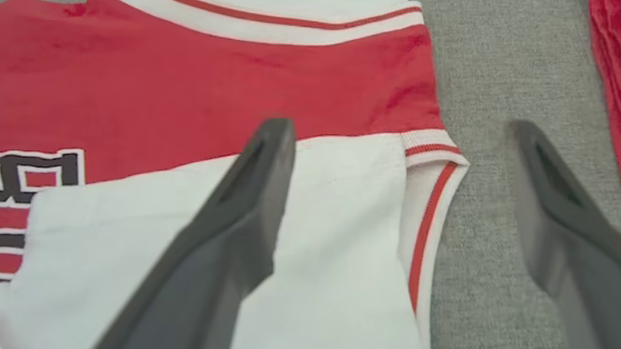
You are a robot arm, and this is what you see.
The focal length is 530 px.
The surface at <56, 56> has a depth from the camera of 0.251 m.
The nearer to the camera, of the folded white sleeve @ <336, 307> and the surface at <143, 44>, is the folded white sleeve @ <336, 307>.
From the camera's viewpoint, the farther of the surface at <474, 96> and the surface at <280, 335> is the surface at <474, 96>.
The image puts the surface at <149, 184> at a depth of 0.200 m.
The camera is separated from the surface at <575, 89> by 0.209 m.
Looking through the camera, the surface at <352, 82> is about 0.220 m away.
